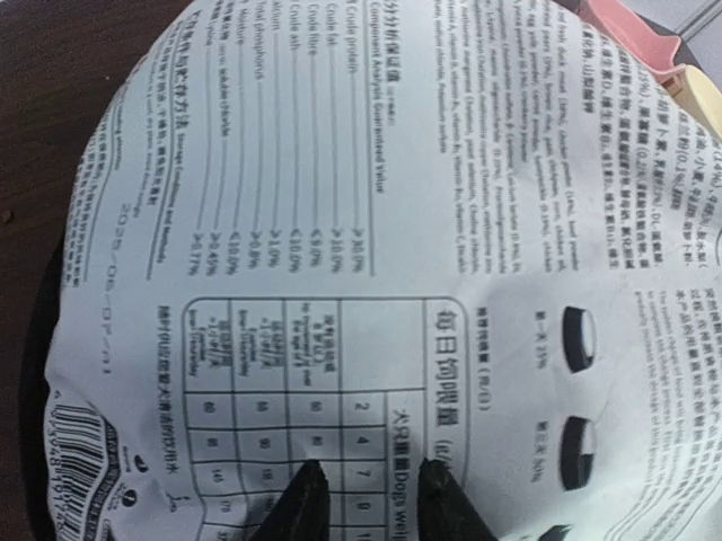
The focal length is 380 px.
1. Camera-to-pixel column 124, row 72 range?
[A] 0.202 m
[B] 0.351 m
[A]
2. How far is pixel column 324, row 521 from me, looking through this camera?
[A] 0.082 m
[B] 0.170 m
[A]
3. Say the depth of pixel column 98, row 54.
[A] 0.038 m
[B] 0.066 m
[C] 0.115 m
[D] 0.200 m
[D]
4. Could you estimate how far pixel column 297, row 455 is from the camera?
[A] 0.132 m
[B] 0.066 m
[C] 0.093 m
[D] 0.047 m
[C]
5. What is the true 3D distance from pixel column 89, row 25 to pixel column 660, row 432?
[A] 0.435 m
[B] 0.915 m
[A]
